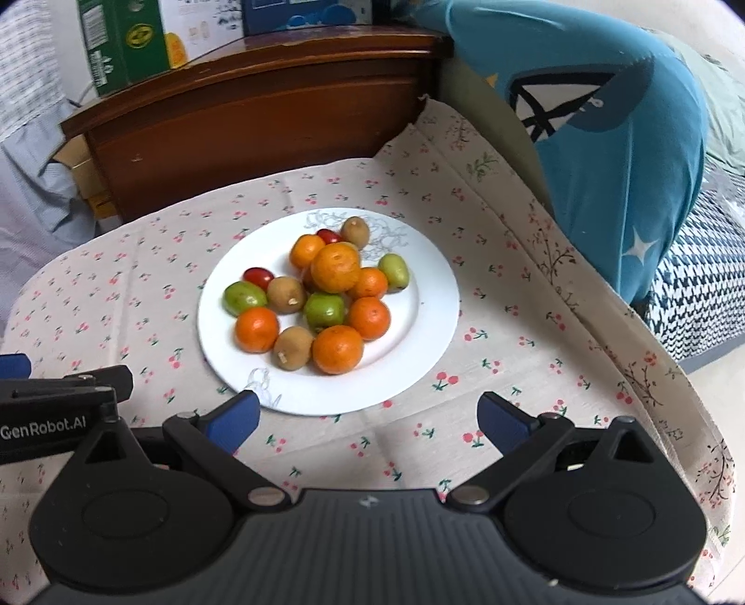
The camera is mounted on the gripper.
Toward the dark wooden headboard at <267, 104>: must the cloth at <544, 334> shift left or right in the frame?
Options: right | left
left
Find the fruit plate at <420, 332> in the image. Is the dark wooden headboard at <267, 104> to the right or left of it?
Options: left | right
left
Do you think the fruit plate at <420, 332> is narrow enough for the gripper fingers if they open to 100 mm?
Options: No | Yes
No
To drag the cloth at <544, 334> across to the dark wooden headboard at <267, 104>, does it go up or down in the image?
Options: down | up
up
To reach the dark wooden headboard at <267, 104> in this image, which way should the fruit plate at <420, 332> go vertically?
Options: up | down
up
